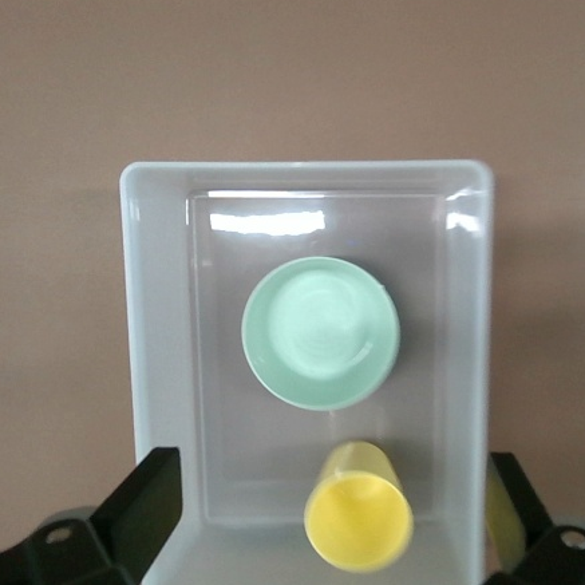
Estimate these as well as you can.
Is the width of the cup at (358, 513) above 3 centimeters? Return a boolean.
True
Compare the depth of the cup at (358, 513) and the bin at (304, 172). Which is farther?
The cup.
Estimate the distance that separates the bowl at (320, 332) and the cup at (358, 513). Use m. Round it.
0.15 meters.
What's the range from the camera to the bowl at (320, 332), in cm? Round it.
45 centimeters.
